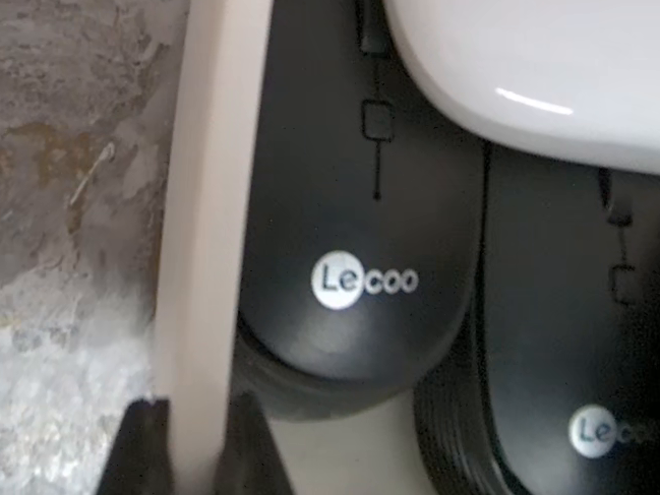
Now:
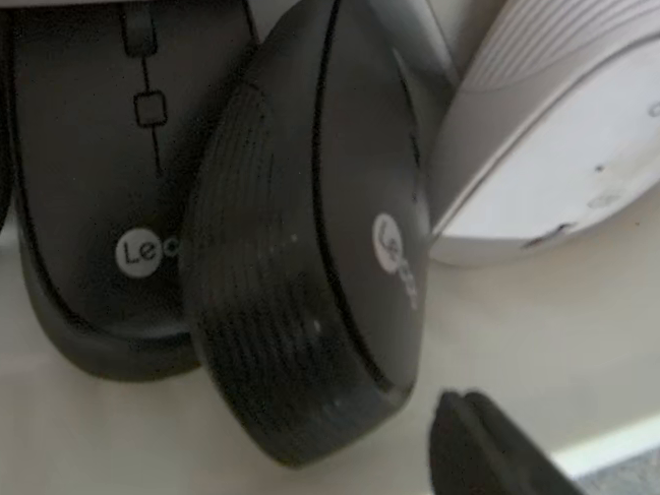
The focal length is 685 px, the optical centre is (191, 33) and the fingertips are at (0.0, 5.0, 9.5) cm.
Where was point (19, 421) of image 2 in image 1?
out of view
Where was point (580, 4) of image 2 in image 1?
out of view
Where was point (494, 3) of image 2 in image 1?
out of view
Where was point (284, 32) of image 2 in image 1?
out of view
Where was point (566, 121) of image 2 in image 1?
out of view
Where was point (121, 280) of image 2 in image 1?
[564, 451]
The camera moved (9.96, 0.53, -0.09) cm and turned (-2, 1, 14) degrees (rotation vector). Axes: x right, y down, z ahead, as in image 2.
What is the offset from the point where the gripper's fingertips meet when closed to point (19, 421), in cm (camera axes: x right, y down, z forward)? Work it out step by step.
In image 1: out of view, so can't triangulate
Depth by eye ≈ 15.0 cm
Right of the camera ≈ -3.7 cm
Down from the camera ≈ 7.9 cm
Offset = (right, down, depth) - fingertips = (-3.7, 7.9, 15.0) - (0.0, 5.0, 9.5) = (-3.7, 2.9, 5.5) cm
Would closing now pinch that exact spot? no
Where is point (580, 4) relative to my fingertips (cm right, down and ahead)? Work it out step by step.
In image 1: out of view, so can't triangulate
Depth by eye ≈ 13.1 cm
Right of the camera = (x - centre x) × depth / focal length = (580 - 191) × 13.1 / 685 = 7.4 cm
Down from the camera = (y - centre y) × depth / focal length = (4 - 33) × 13.1 / 685 = -0.6 cm
Offset = (right, down, depth) - fingertips = (7.4, -0.6, 13.1) - (0.0, 5.0, 9.5) = (7.4, -5.6, 3.6) cm
Would closing now pinch that exact spot? no
